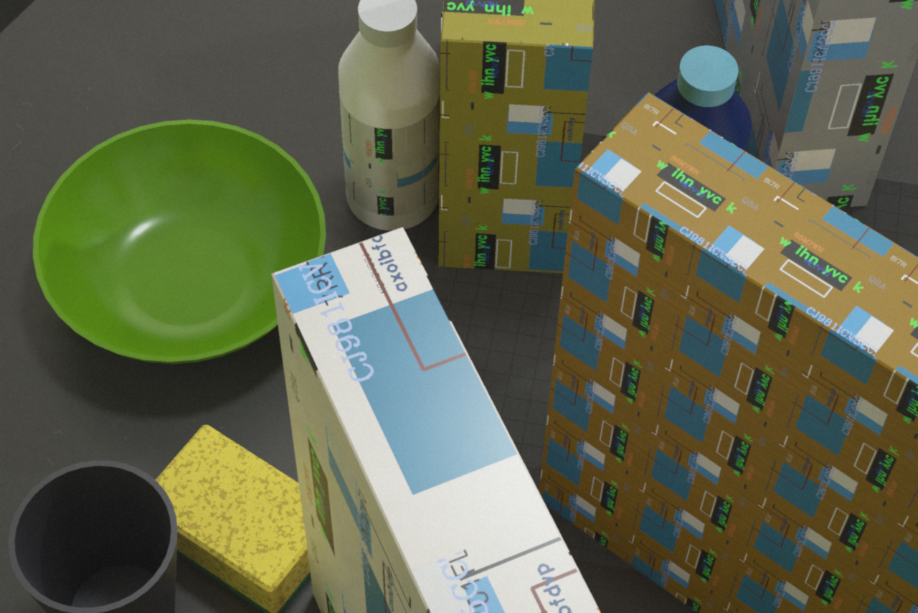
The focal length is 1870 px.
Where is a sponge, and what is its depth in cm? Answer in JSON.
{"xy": [238, 520], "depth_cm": 94.0}
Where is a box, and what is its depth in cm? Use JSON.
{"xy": [510, 130], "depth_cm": 95.3}
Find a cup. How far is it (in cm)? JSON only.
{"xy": [97, 541], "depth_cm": 94.0}
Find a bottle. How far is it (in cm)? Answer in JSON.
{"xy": [390, 118], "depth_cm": 98.8}
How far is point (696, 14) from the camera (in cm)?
116.8
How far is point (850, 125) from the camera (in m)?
1.022
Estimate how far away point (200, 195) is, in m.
1.077
